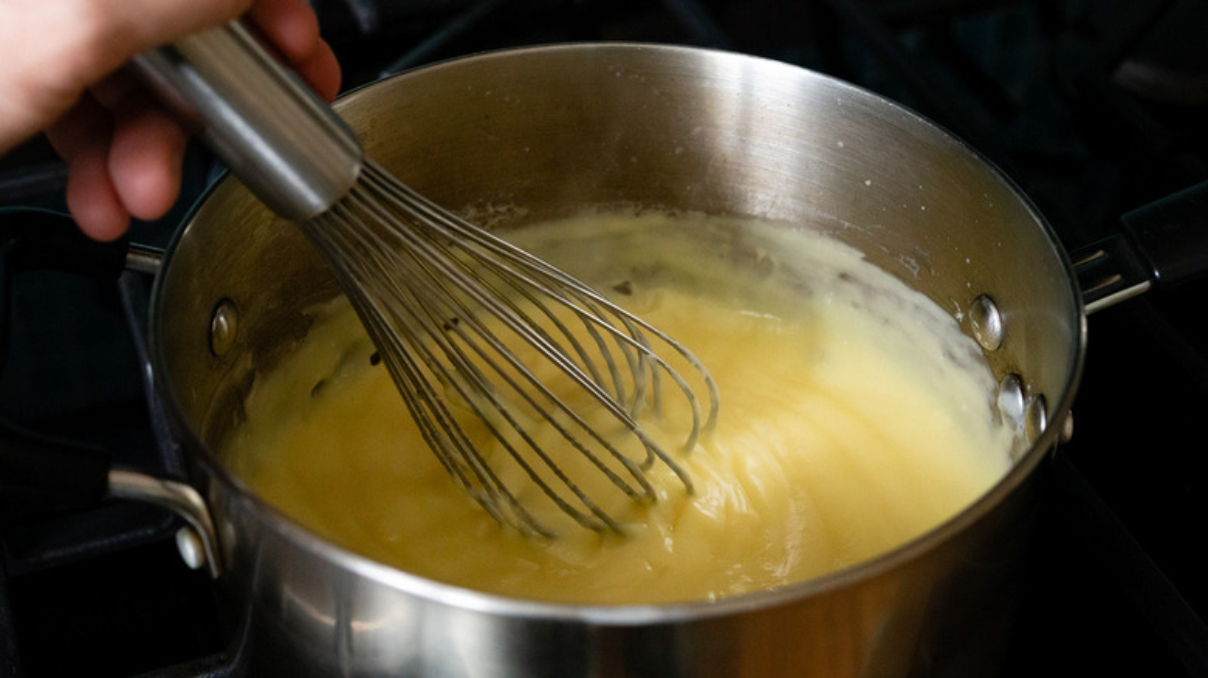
| the whisk handle at (256, 118) width across | 2.1 cm. |
| the whisk range from camera | 41.2 cm. |
| the yellow sauce tip-to-tip length | 20.1 cm. |
